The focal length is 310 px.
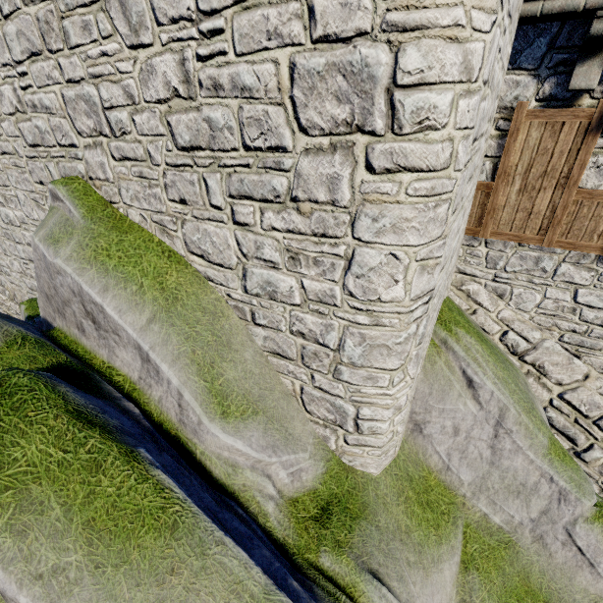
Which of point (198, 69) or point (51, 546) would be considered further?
point (198, 69)

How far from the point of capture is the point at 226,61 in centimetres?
273

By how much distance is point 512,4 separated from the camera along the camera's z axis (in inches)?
115

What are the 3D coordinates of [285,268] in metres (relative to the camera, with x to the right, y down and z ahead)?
(-0.18, -0.37, 3.51)

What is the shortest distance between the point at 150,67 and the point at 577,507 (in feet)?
26.0

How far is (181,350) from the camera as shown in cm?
398

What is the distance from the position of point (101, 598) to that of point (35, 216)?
21.5ft

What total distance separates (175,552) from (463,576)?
4.56m

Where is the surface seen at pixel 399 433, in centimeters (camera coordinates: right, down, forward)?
(143, 193, 461)

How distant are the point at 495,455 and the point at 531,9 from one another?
6.37 metres

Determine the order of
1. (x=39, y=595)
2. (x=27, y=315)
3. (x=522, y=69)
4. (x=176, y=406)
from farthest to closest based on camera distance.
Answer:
(x=27, y=315)
(x=522, y=69)
(x=176, y=406)
(x=39, y=595)

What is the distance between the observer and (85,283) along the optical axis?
13.3 ft

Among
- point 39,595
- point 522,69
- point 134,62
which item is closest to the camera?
point 39,595

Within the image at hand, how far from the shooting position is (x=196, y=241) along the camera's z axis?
4.06 m

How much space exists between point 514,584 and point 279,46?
7.44m

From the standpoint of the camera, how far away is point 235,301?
4.23 metres

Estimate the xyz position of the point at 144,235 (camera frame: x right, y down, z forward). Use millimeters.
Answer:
(-2217, -940, 4443)

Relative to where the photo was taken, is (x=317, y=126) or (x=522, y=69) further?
(x=522, y=69)

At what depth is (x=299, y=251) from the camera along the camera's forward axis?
10.8ft

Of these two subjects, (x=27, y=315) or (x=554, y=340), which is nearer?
(x=554, y=340)

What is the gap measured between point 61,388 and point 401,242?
11.5ft

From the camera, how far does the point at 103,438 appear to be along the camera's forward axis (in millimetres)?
2796

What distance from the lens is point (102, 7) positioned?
311cm
